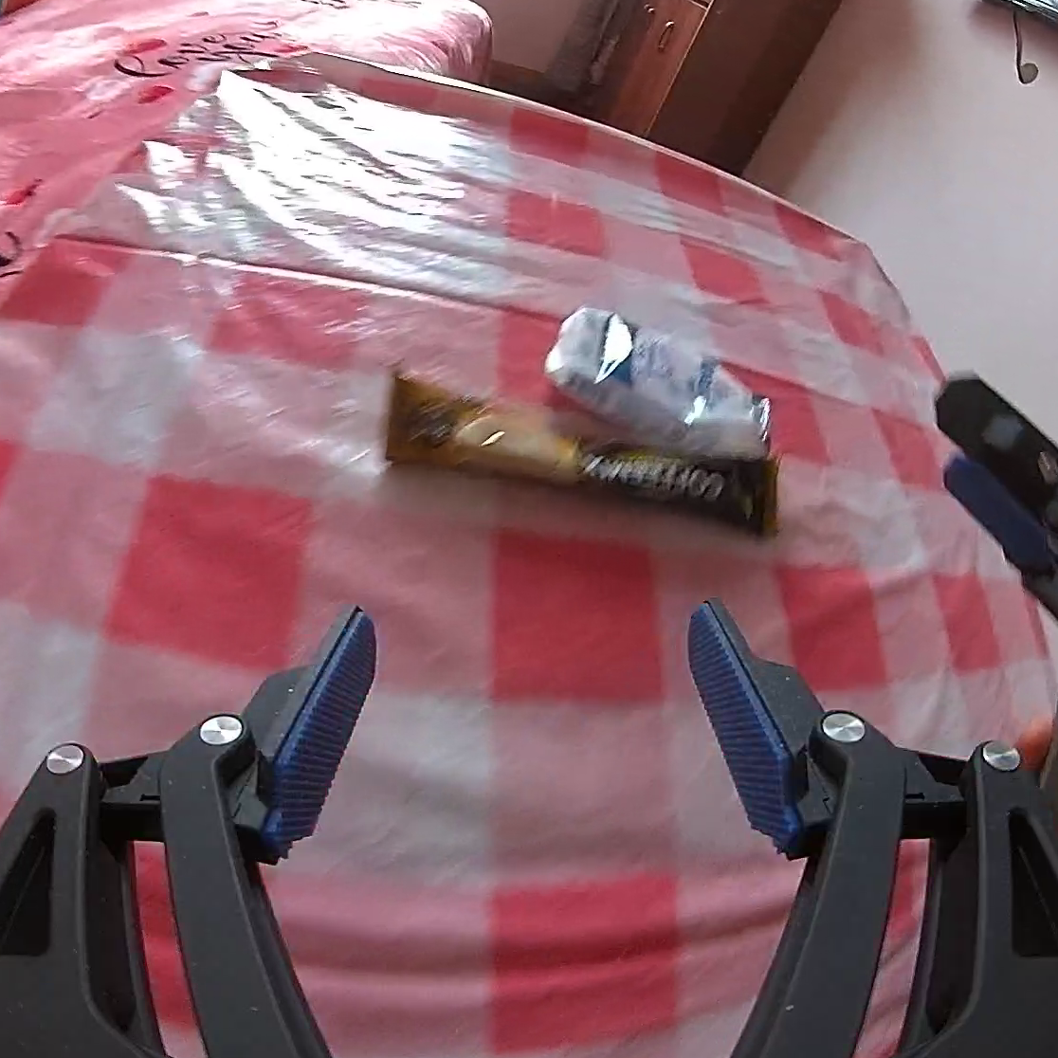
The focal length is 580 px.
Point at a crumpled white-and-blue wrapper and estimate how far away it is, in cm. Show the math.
Location: (652, 379)
Edge pixels: (556, 338), (768, 446)
Span in pixels = sqrt((768 - 556)**2 + (446 - 338)**2) = 238 px
Actual span ~ 9.4 cm
Depth = focal length * actual span / span in pixels = 580 * 9.4 / 238 = 22.9 cm
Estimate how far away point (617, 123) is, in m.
1.637
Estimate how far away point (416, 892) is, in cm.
11.7
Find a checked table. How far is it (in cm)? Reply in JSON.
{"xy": [238, 567], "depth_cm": 15.2}
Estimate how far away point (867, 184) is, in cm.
94.1
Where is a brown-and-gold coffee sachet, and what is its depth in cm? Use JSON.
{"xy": [576, 468], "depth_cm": 19.2}
